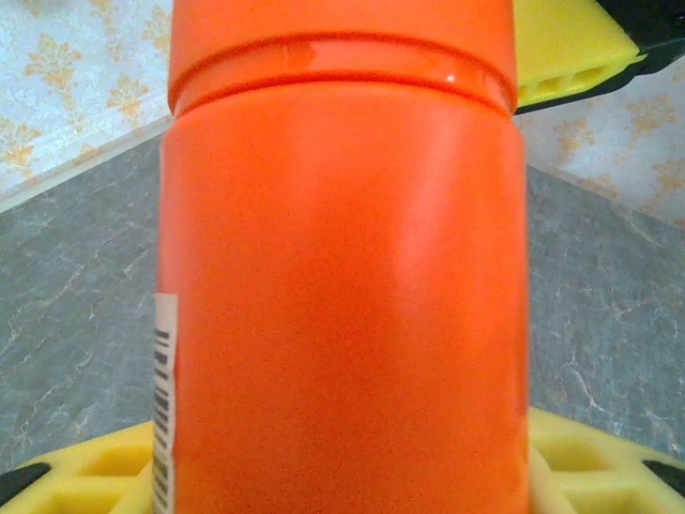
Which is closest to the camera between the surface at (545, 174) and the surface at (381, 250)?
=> The surface at (381, 250).
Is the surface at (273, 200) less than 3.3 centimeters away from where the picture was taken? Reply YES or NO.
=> NO.
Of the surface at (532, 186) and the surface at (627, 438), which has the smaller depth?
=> The surface at (627, 438).
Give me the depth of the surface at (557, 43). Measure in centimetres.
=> Approximately 12.2 centimeters.
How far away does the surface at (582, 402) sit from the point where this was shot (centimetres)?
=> Approximately 35.5 centimeters.
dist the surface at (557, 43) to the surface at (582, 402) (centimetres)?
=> Approximately 33.0 centimeters.
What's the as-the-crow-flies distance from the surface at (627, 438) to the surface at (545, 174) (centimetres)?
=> Approximately 37.6 centimeters.
